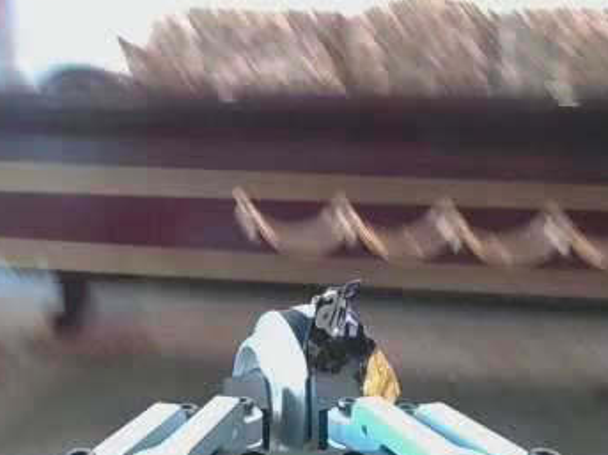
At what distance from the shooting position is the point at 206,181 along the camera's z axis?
2.570 ft

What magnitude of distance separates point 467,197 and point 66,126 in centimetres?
45.7

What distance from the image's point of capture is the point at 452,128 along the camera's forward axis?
750 millimetres

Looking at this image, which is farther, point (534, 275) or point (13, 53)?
point (13, 53)

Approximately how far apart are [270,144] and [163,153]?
0.122 m

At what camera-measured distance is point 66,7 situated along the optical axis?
2.672 meters

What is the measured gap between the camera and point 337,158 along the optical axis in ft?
2.515

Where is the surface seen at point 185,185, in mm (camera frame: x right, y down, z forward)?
(-135, -48, 787)

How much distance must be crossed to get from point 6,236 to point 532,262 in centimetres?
61.7

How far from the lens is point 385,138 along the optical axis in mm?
760

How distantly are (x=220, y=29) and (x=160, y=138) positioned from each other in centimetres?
170.3

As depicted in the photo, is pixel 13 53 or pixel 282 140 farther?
pixel 13 53

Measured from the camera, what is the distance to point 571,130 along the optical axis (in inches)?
29.00

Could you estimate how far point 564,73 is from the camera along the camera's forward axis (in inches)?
91.22

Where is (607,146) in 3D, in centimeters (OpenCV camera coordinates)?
(31.5, -8.5, 74.3)

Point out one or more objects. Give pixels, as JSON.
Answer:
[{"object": "small dark wrapper", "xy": [335, 321]}]

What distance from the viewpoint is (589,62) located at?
2311 millimetres
